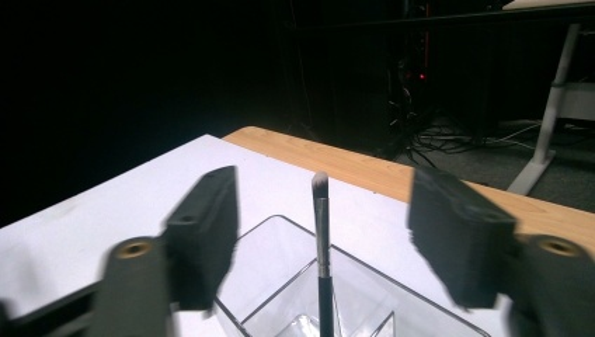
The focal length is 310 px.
Question: What's the distance to pixel (160,179) from the camera position, in mm?
Answer: 483 mm

Question: distance camera pixel (431,289)
Report lengths in mm.
Answer: 246 mm

Question: Along the viewing direction, how far away is pixel (352,197), in mm?
Answer: 365 mm

Question: For this image, determine the depth of pixel (361,280). Report lengths in mm.
Answer: 151 mm

